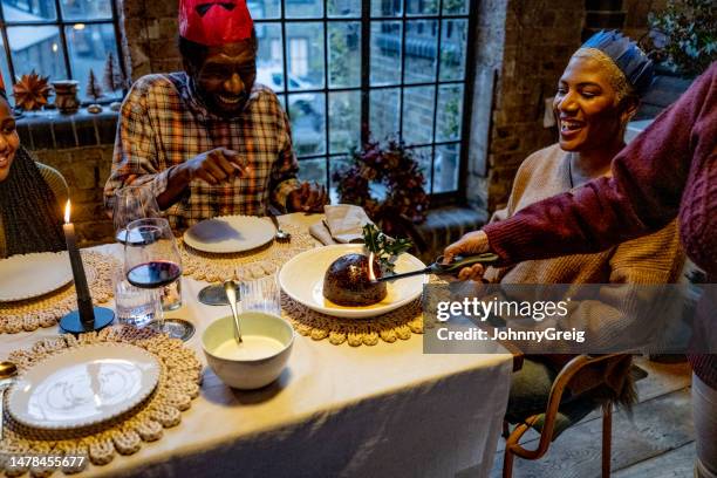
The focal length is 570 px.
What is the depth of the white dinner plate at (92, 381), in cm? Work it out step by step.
Endpoints: (5, 399), (161, 371)
Real size ≈ 25.5 cm
Size in pixels = √((161 - 5)² + (399 - 371)²) = 158 px
Distance from the camera = focal length · real size / size in pixels = 570 · 25.5 / 158 = 92.0 cm
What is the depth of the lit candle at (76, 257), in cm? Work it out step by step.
Endpoints: (66, 202), (89, 329)
Real size ≈ 24.0 cm
Size in pixels = √((89 - 66)² + (329 - 202)²) = 129 px
Distance from the camera = focal length · real size / size in pixels = 570 · 24.0 / 129 = 106.0 cm
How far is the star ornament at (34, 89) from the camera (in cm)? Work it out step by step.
Endpoints: (32, 71), (32, 111)
Real size ≈ 16.1 cm
Size in pixels = 111 - 71 = 40 px
Distance from the camera = focal length · real size / size in pixels = 570 · 16.1 / 40 = 229.4 cm
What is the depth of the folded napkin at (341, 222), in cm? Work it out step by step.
Endpoints: (309, 228), (372, 222)
Real size ≈ 17.2 cm
Size in pixels = √((372 - 309)² + (228 - 222)²) = 63 px
Distance from the camera = focal length · real size / size in pixels = 570 · 17.2 / 63 = 155.6 cm
